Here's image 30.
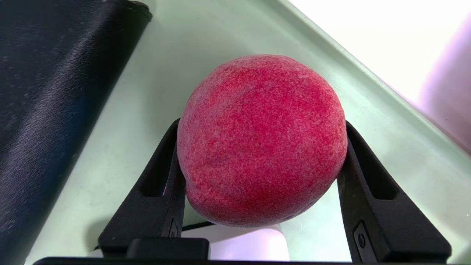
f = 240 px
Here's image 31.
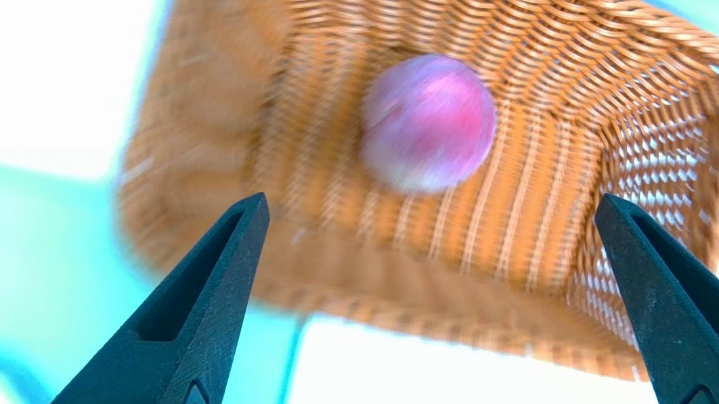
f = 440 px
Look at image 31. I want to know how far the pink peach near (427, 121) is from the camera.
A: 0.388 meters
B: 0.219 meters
B: 0.219 meters

